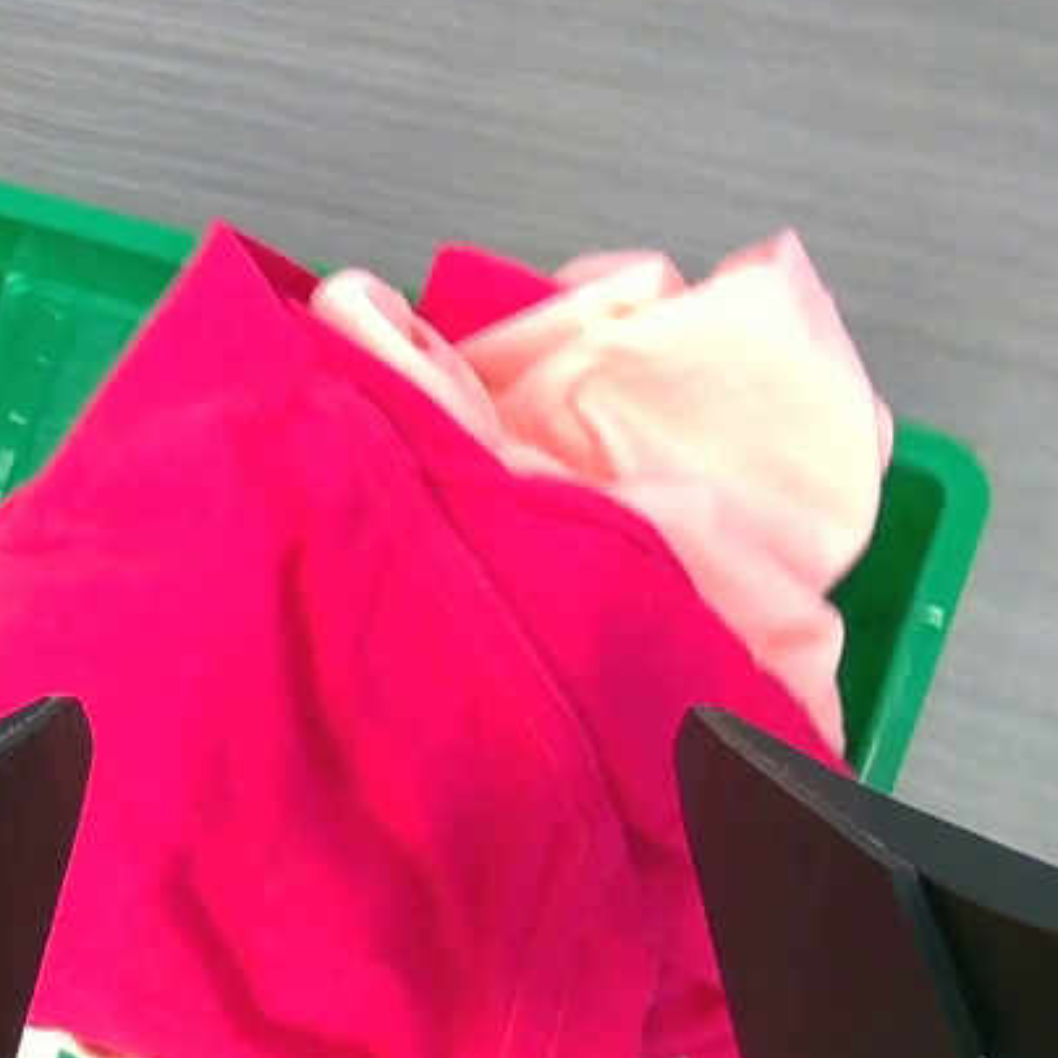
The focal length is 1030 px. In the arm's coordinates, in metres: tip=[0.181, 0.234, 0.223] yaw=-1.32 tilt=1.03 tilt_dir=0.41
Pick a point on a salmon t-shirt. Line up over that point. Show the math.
Salmon t-shirt: at (705, 404)
Going straight down, the gripper lands at: (443, 738)
Gap right in the image ~ 0.054 m
Gap up in the image ~ 0.085 m
Image right, in the arm's axes = (cos(yaw), sin(yaw)) = (cos(-1.32), sin(-1.32)) = (0.248, -0.969)
Image up, in the arm's axes = (-sin(yaw), cos(yaw)) = (0.969, 0.248)
Move = gap right * image right + gap up * image up = 0.054 * (0.248, -0.969) + 0.085 * (0.969, 0.248) = (0.096, -0.031) m
Goal = tip + move = (0.181, 0.234) + (0.096, -0.031) = (0.277, 0.203) m
Length of the move = sqrt(0.096**2 + (-0.031)**2) = 0.101 m
Lined up to begin with (within 0.02 m)? 0.101 >= 0.02, so no
